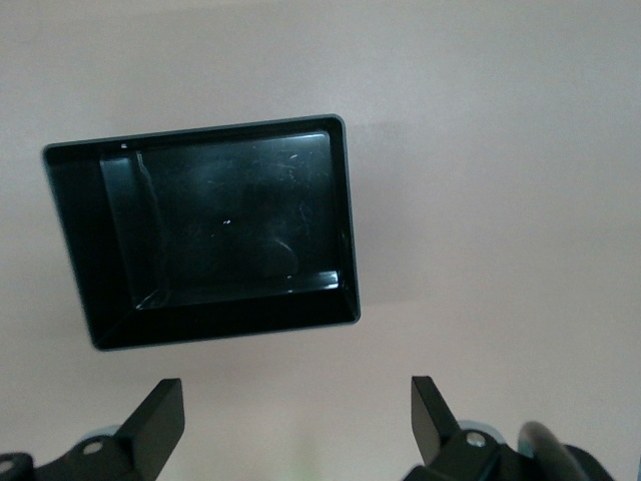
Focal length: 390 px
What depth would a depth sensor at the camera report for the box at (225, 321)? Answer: 50.2 centimeters
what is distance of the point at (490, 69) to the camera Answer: 49.3 centimeters
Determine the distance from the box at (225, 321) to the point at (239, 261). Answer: 8.9 centimeters
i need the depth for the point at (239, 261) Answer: 54.7 centimeters
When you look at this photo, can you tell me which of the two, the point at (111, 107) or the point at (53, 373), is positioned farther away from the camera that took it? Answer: The point at (53, 373)
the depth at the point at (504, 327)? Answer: 58.1 centimeters
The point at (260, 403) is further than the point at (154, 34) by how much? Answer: 12.8 centimeters
